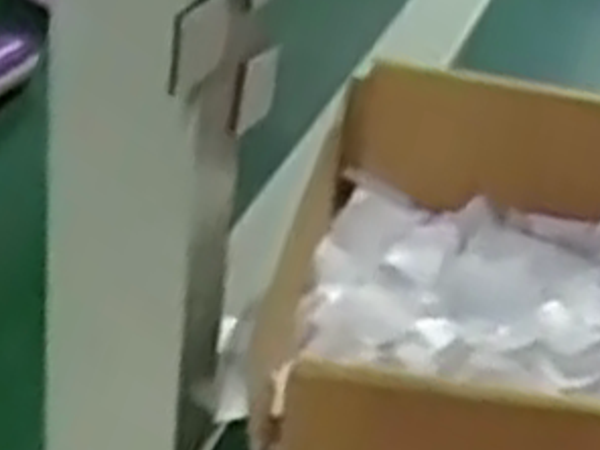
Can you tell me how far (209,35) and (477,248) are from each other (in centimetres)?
18.1

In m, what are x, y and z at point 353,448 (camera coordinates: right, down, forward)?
(0.015, 0.062, 0.413)

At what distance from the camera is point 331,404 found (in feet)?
1.32

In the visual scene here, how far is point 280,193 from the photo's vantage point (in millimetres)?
528

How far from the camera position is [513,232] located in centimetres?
55.8

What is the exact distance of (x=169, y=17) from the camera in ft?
1.18

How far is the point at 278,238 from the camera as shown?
1.714ft

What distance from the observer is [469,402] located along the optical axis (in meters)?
0.40

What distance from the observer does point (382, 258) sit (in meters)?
0.53

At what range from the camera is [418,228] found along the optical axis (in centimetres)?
54.6

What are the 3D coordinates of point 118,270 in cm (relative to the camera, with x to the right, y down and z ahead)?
(-4.9, 1.3, 41.6)

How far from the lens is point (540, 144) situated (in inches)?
23.84

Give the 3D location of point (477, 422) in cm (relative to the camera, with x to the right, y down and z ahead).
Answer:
(4.8, 5.3, 40.0)
